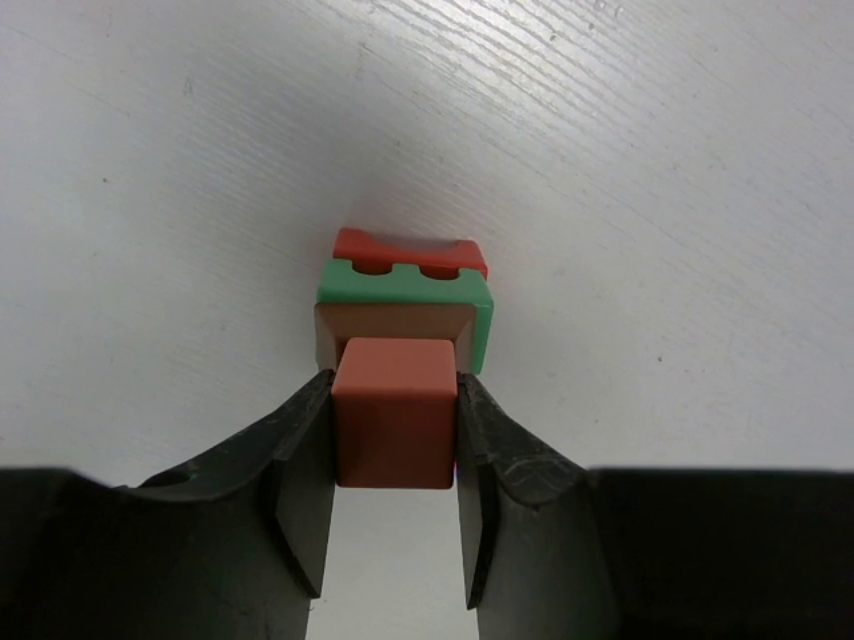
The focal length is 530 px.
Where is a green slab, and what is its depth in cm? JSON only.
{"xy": [404, 286], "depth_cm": 17.6}
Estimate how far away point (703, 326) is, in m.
0.251
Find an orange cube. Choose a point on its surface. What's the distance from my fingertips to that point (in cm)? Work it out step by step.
Where the fingertips would meet: pixel (398, 384), depth ≈ 14.9 cm
Orange cube: pixel (395, 383), depth ≈ 12.8 cm
Ahead = object depth − fingertip depth = 12.8 − 14.9 = -2.1 cm
Right of the fingertips ≈ 0.0 cm
Down from the fingertips ≈ -0.3 cm
Total distance = √(ahead² + right² + down²) = √((-2.1)² + 0.0² + (-0.3)²) = 2.1 cm
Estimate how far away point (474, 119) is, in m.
0.202
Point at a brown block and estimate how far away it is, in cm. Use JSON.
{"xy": [339, 323], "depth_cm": 15.9}
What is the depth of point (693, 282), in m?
0.239
